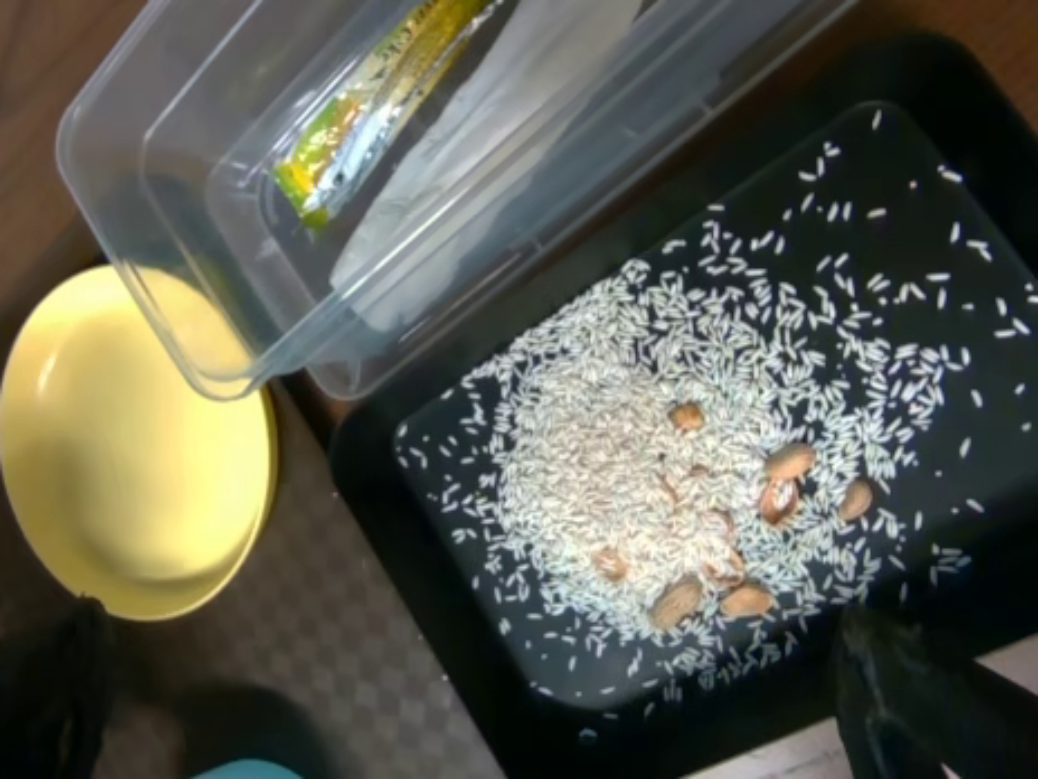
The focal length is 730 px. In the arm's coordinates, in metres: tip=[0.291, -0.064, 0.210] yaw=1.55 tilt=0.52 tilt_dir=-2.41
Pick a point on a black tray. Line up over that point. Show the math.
Black tray: at (1034, 585)
Spot straight below the gripper: (656, 458)
Gap right in the image ~ 0.129 m
Gap up in the image ~ -0.036 m
Image right, in the arm's axes = (cos(yaw), sin(yaw)) = (cos(1.55), sin(1.55)) = (0.021, 1.000)
Image up, in the arm's axes = (-sin(yaw), cos(yaw)) = (-1.000, 0.021)
Move = gap right * image right + gap up * image up = 0.129 * (0.021, 1.000) + (-0.036) * (-1.000, 0.021) = (0.039, 0.128) m
Goal = tip + move = (0.291, -0.064) + (0.039, 0.128) = (0.330, 0.064) m
Length of the move = sqrt(0.039**2 + 0.128**2) = 0.134 m
Lined up before moving (within 0.02 m)? 0.134 >= 0.02, so no
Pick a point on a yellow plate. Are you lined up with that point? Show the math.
Yellow plate: at (139, 462)
Spot straight below the gripper: (656, 458)
Gap right in the image ~ -0.275 m
Gap up in the image ~ -0.019 m
Image right, in the arm's axes = (cos(yaw), sin(yaw)) = (cos(1.55), sin(1.55)) = (0.021, 1.000)
Image up, in the arm's axes = (-sin(yaw), cos(yaw)) = (-1.000, 0.021)
Move = gap right * image right + gap up * image up = -0.275 * (0.021, 1.000) + (-0.019) * (-1.000, 0.021) = (0.013, -0.275) m
Goal = tip + move = (0.291, -0.064) + (0.013, -0.275) = (0.304, -0.339) m
Length of the move = sqrt(0.013**2 + (-0.275)**2) = 0.275 m
Lined up (within 0.02 m)? 0.275 >= 0.02, so no
